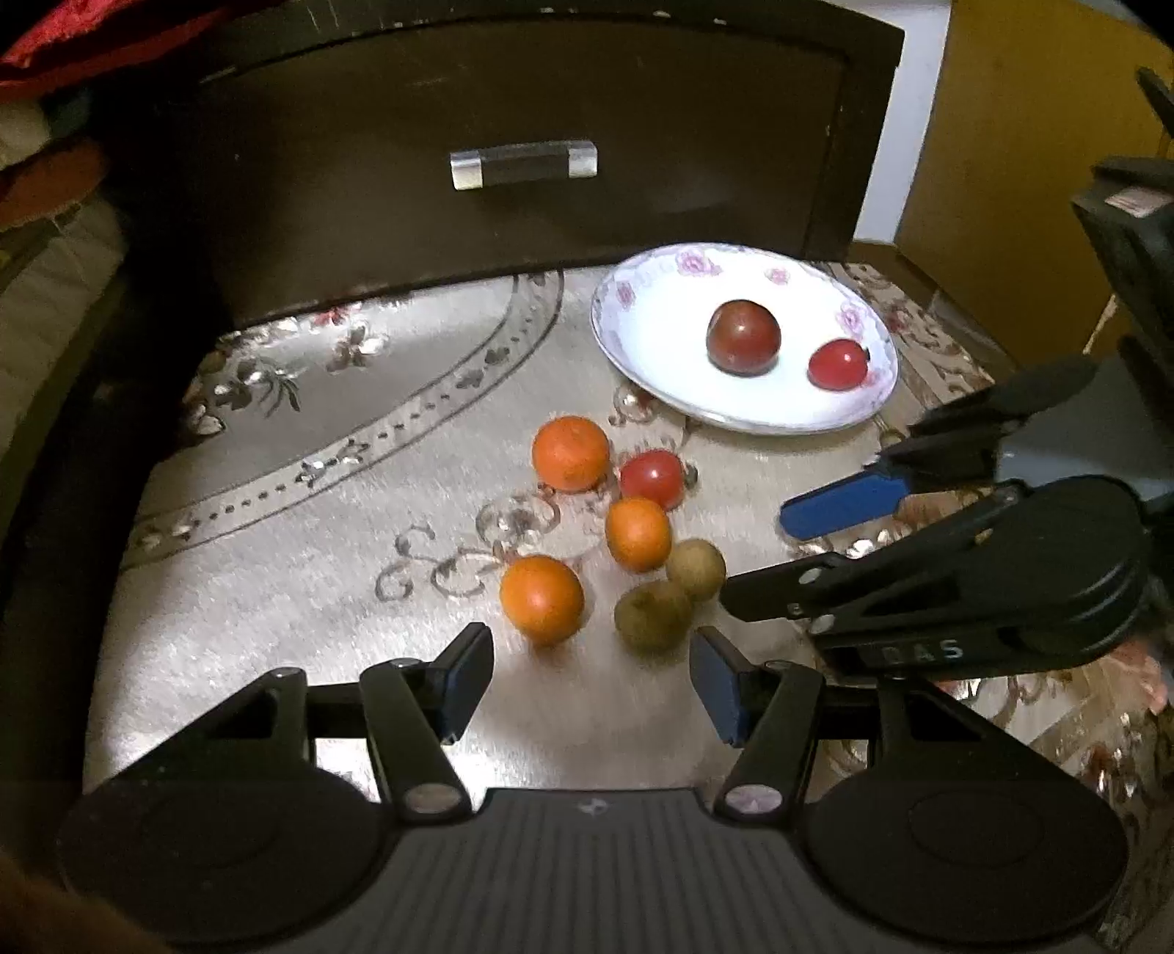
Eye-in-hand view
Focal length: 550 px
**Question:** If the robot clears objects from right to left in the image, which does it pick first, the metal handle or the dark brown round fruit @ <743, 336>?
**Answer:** the dark brown round fruit

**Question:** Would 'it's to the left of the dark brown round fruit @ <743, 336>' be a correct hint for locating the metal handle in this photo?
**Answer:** yes

